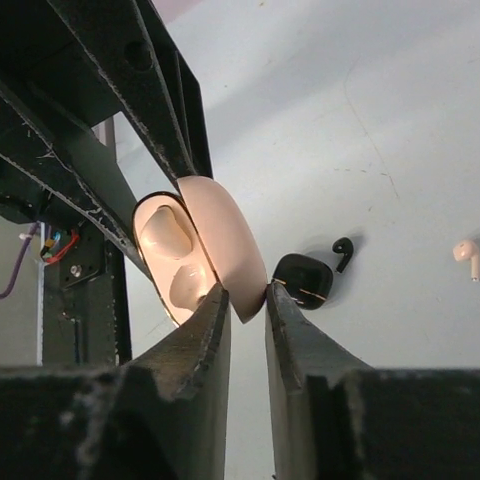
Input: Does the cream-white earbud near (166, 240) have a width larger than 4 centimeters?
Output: no
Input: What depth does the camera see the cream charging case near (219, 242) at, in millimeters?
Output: 133
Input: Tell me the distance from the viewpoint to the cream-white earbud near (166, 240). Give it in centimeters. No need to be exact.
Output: 15
